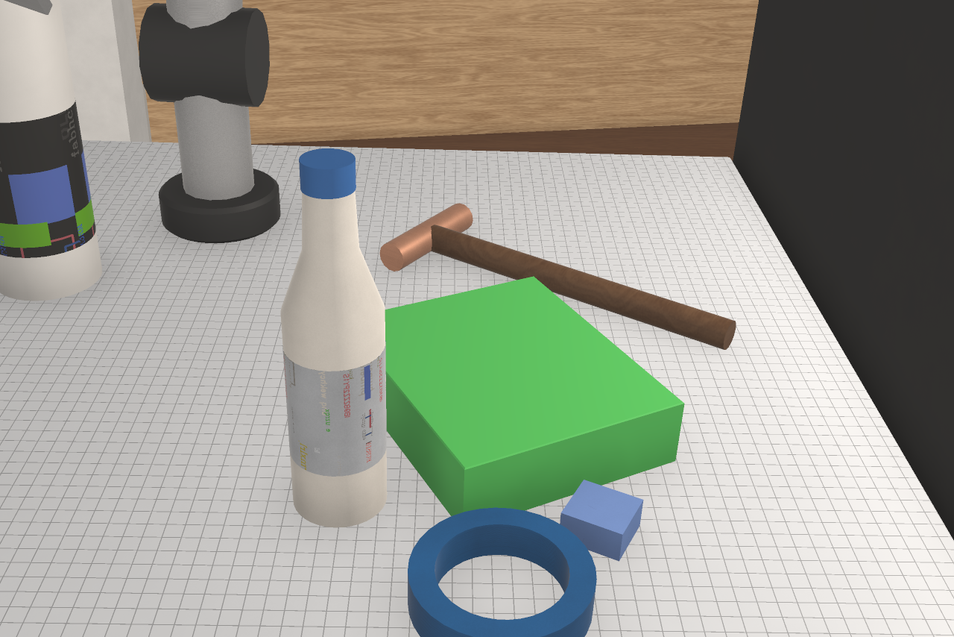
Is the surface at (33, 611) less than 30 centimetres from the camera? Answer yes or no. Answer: no
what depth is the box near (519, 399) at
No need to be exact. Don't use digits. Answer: seventy-one centimetres
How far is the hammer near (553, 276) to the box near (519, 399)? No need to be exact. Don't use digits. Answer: twenty-four centimetres
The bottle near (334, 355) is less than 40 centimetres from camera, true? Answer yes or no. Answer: no
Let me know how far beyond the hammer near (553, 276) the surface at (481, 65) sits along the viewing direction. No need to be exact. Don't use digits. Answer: two hundred seventeen centimetres
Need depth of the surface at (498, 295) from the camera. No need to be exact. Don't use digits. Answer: eighty-three centimetres
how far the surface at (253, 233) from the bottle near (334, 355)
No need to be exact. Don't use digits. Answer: forty-three centimetres
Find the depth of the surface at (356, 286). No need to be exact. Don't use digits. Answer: sixty centimetres
